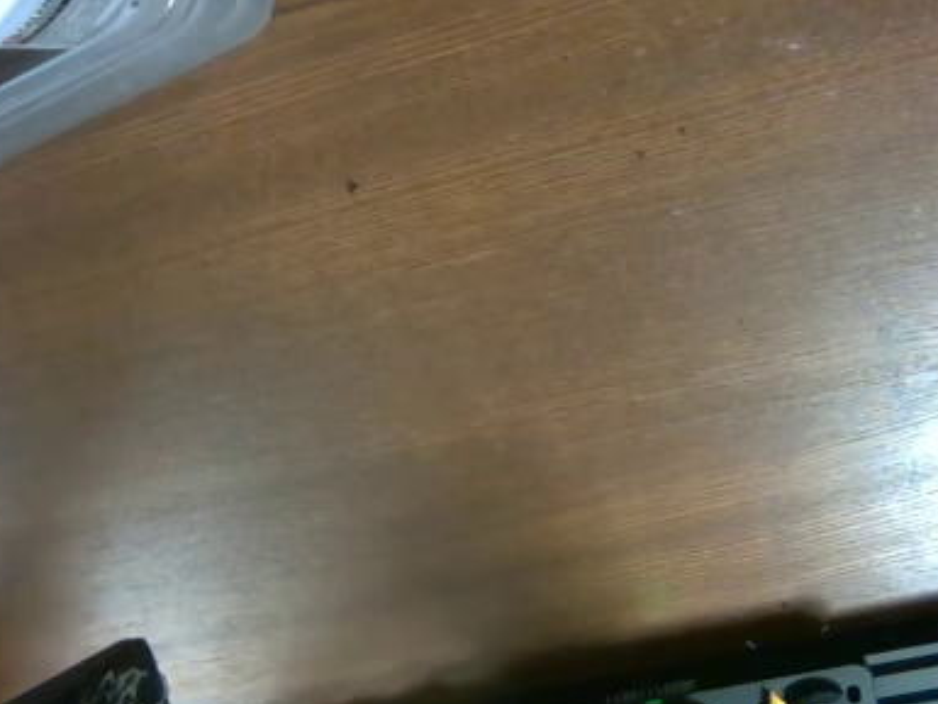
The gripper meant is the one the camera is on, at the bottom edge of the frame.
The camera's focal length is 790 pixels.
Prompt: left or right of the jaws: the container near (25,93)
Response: left

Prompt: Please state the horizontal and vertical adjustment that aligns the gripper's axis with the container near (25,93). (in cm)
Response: left: 20.8 and up: 5.1

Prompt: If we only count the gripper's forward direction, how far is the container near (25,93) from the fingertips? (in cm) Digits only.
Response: 26.2

